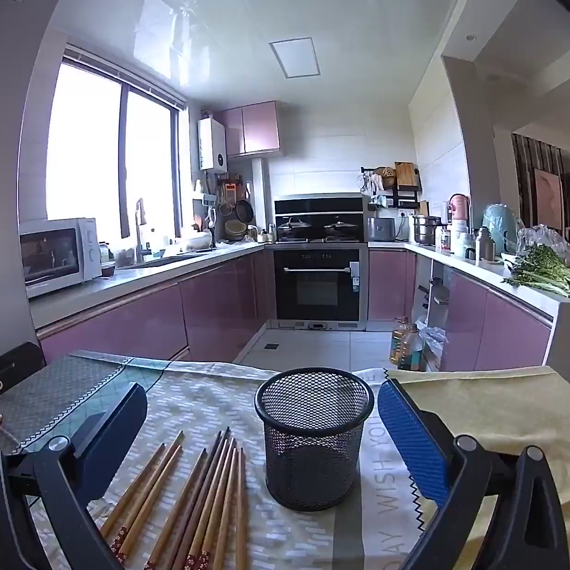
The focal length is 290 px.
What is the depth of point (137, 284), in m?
0.934
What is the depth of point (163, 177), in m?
2.072
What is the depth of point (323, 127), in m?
2.418
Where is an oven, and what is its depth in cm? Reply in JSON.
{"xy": [321, 281], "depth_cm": 234.7}
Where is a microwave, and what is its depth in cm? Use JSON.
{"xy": [59, 250], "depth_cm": 77.5}
